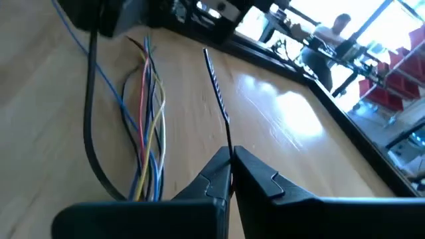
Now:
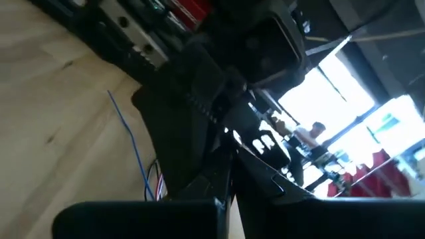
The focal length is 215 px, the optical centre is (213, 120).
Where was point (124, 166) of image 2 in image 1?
[83, 85]
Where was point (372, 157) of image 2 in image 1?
[409, 38]
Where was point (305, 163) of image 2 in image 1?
[332, 65]
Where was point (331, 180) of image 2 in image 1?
[362, 75]
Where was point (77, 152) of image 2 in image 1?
[10, 77]
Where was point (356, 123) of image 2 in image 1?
[388, 2]
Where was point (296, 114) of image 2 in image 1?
[313, 13]
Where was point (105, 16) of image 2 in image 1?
out of view
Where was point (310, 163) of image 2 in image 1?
[337, 63]
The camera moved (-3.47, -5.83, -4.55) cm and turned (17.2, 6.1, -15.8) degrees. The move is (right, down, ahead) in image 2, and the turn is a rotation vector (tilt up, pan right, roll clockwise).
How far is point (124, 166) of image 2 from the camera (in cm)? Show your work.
Match in image 1: (83, 85)
Lens distortion: small
Without the rotation = (83, 85) rotated by (-17.2, -6.1, 15.8) degrees = (61, 110)
Disparity in x = 61 − 124 = -63 px
Pixels from centre = 61 − 213 = -152 px
Depth = (focal length × move right − pixels from centre × move ahead) ÷ disparity = (215 × (-3.47) − (-152) × (-4.55)) ÷ (-63) = (-746.05 − 691.6) ÷ (-63) = -1437.65 ÷ (-63) = 22.8 cm
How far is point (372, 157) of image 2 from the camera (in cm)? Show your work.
Match in image 1: (409, 38)
Lens distortion: small
Without the rotation = (409, 38) rotated by (-17.2, -6.1, 15.8) degrees = (371, 155)
Disparity in y = 155 − 157 = -2 px, too small to triangulate
Estimated depth ≈ 334.3 cm
